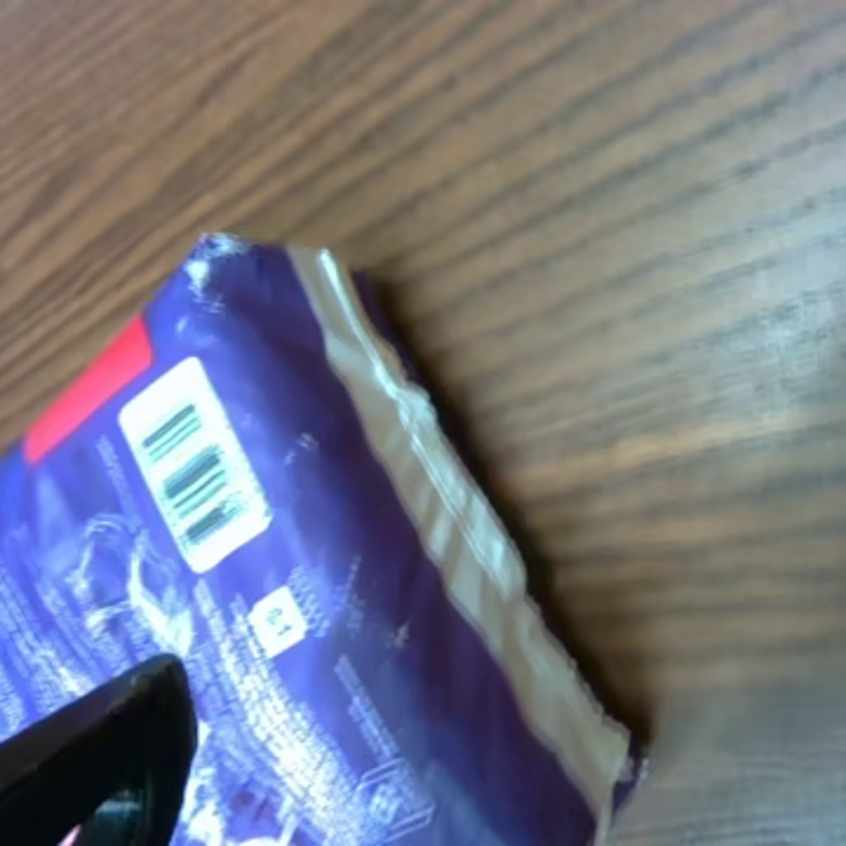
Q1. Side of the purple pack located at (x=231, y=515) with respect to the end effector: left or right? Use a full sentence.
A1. The side of the gripper that the purple pack located at (x=231, y=515) is on is the left.

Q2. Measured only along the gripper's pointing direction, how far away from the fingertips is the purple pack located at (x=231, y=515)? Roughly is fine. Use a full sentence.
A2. To be level with the purple pack located at (x=231, y=515), the gripper must still advance 4 centimeters.

